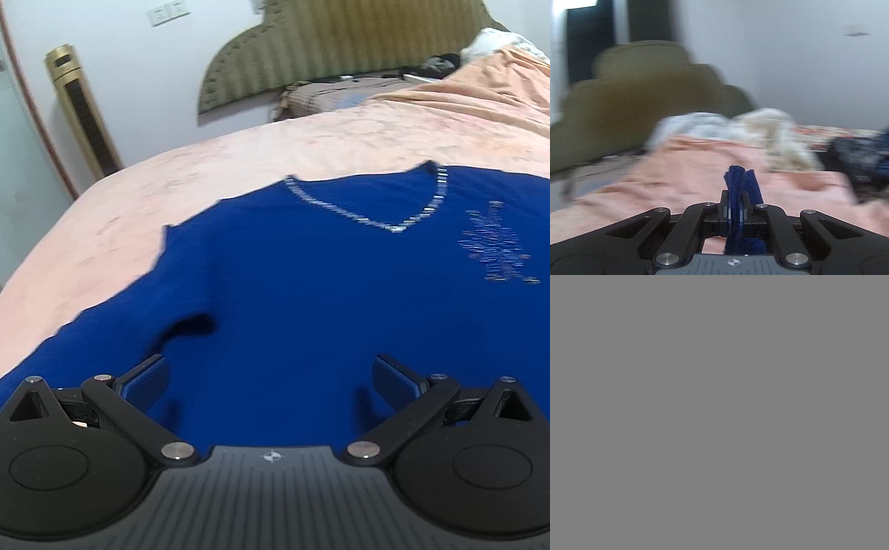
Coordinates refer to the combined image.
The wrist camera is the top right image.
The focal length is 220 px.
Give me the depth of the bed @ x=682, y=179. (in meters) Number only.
0.63
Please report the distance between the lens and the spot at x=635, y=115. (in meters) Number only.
1.53
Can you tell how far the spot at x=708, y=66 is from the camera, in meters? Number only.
1.89
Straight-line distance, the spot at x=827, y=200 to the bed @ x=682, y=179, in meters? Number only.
0.41
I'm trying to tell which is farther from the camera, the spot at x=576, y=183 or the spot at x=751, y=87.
spot at x=751, y=87
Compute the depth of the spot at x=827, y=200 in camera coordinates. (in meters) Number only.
0.36
